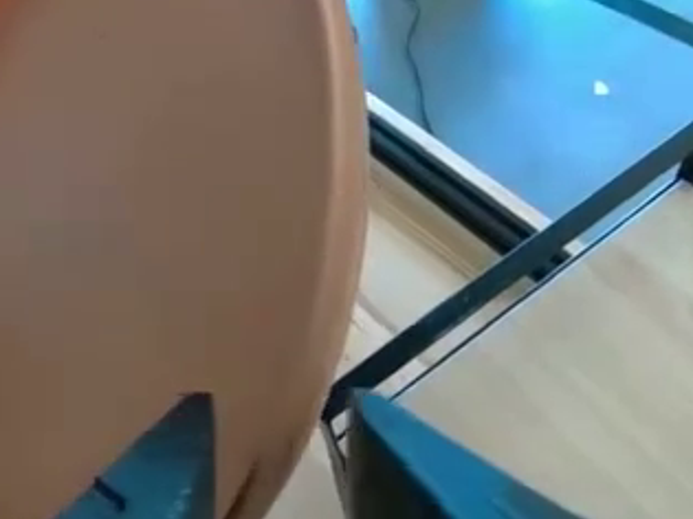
Q1. Calculate the distance from the spot at x=485, y=104 to the spot at x=507, y=67. I need it in m.
A1. 0.15

Q2. Is it more than 0.28 metres from the camera to the spot at x=113, y=119? Yes or no?
A2. no

Q3. Estimate how far from the lens the spot at x=309, y=122 is. I need it in m.
A3. 0.12

Q4. What's the straight distance from the spot at x=432, y=3 over to the spot at x=309, y=122, in m?
A4. 2.11

Q5. Let me know the depth of the spot at x=432, y=3. I need it in m.
A5. 2.10

Q6. How far back from the lens is the spot at x=658, y=20, in m?
A6. 1.99

Q7. Depth reading at the spot at x=485, y=104, in m?
A7. 1.85

Q8. Need depth of the spot at x=522, y=509 from the camera. I need it in m.
A8. 0.07

